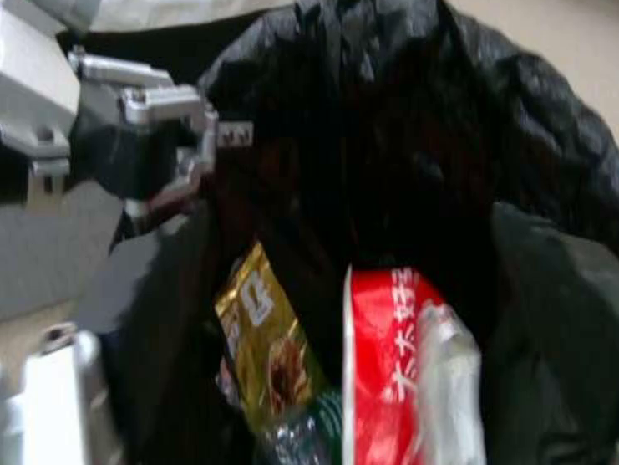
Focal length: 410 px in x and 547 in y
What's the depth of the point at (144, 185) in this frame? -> 7.6 inches
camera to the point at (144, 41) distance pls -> 22.8 inches
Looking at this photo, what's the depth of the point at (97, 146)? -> 7.1 inches
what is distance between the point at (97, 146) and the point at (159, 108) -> 1.2 inches
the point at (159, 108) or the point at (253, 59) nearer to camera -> the point at (159, 108)
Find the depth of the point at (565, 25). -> 17.6 inches
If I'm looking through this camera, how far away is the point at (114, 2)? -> 19.5 inches
